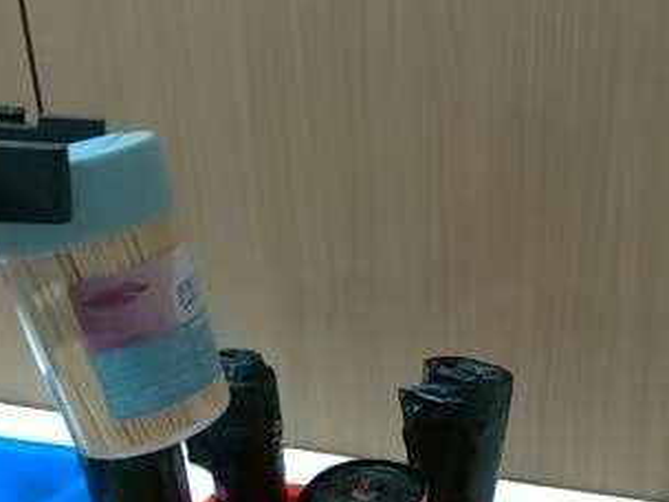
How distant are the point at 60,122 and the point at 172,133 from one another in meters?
0.412

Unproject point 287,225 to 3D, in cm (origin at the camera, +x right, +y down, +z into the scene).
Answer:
(-3.4, -1.7, 66.0)

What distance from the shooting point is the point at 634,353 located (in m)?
0.574

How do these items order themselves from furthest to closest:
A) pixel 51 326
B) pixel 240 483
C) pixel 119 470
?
pixel 240 483 > pixel 119 470 > pixel 51 326

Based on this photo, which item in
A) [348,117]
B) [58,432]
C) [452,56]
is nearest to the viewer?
[452,56]

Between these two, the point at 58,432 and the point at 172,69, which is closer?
the point at 172,69

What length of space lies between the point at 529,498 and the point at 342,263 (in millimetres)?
223

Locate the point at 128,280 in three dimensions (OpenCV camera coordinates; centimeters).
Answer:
(-5.2, 0.8, 23.2)

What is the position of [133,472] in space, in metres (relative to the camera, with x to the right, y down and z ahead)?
(-0.083, 0.092, 0.362)

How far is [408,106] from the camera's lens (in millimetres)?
599

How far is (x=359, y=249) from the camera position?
64.1 centimetres

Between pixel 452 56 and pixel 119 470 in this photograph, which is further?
pixel 452 56

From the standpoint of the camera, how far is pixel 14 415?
2.627 ft

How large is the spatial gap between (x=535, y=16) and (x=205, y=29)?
23.6 cm

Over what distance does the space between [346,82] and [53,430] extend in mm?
401

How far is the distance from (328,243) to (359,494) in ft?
1.127

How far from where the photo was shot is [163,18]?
65.8 cm

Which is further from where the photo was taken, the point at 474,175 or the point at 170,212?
the point at 474,175

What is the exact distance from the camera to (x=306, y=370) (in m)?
0.686

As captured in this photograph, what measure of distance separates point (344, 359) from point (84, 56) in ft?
0.984

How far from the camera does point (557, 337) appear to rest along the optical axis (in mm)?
594

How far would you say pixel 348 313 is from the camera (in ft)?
2.158

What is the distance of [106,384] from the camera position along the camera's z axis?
0.773 feet
